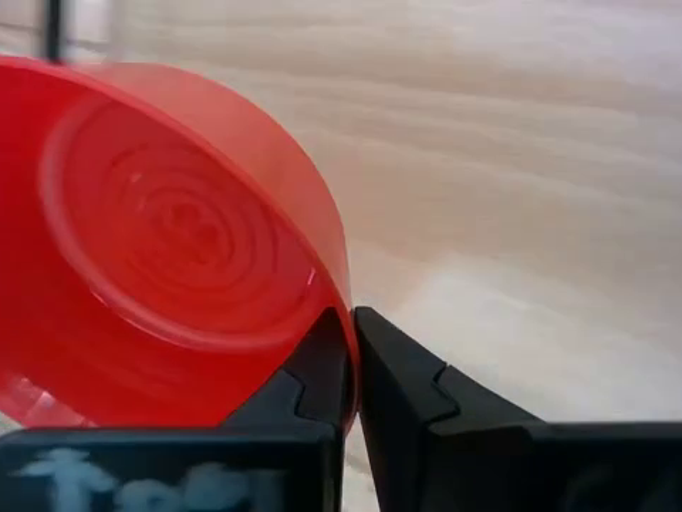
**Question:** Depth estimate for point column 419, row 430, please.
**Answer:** It's 6.3 centimeters away.

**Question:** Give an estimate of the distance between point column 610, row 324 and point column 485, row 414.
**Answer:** About 11.3 centimeters apart.

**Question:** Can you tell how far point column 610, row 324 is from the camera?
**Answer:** 15.2 centimeters, roughly.

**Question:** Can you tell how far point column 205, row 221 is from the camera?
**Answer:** Depth: 12.8 centimeters.

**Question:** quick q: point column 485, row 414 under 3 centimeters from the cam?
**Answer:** No.

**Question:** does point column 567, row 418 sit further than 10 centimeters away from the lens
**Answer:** Yes.

